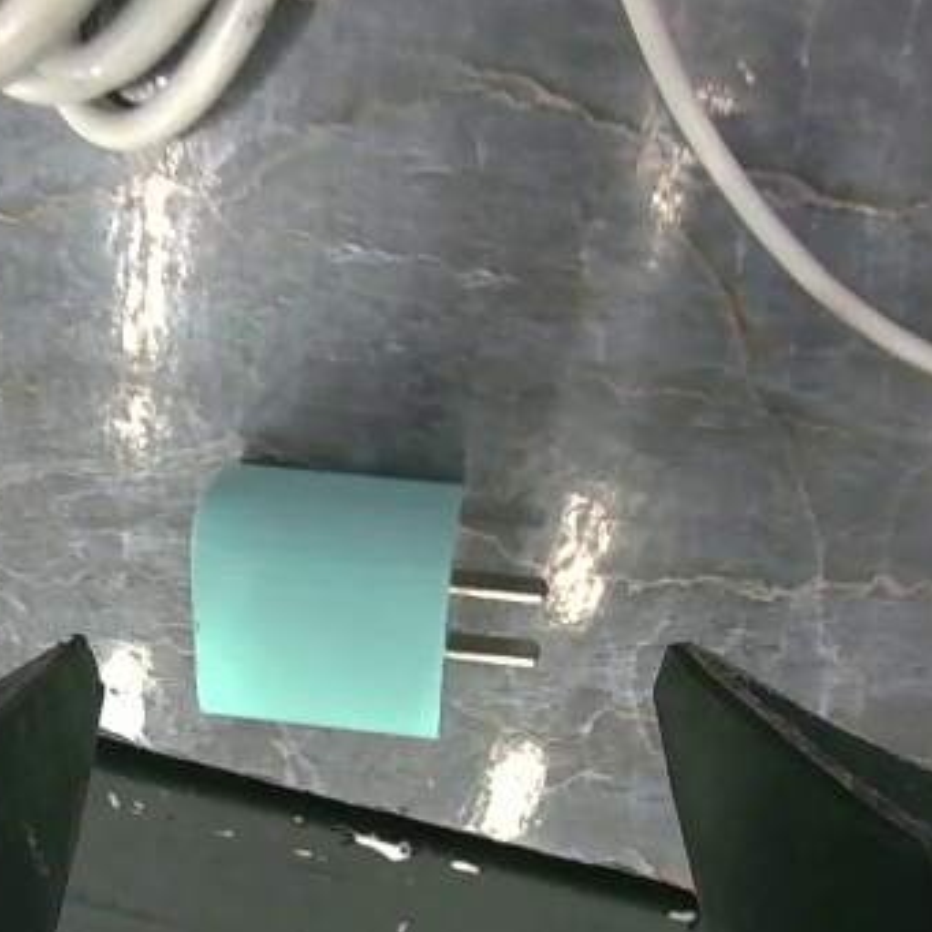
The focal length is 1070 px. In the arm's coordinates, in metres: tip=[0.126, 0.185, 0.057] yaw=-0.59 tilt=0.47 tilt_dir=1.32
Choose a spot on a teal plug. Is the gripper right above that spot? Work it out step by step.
Teal plug: at (321, 569)
Where the gripper would land: (401, 591)
Gap right in the image ≈ -0.013 m
Gap up in the image ≈ 0.003 m
Image right, in the arm's axes = (cos(yaw), sin(yaw)) = (cos(-0.59), sin(-0.59)) = (0.831, -0.556)
Image up, in the arm's axes = (-sin(yaw), cos(yaw)) = (0.556, 0.831)
Move = gap right × image right + gap up × image up = -0.013 × (0.831, -0.556) + 0.003 × (0.556, 0.831) = (-0.009, 0.010) m
Target = tip + move = (0.126, 0.185) + (-0.009, 0.010) = (0.117, 0.195) m
Distance to move = √((-0.009)² + 0.010²) = 0.013 m
Lined up (within 0.02 m)? 0.013 < 0.02, so yes
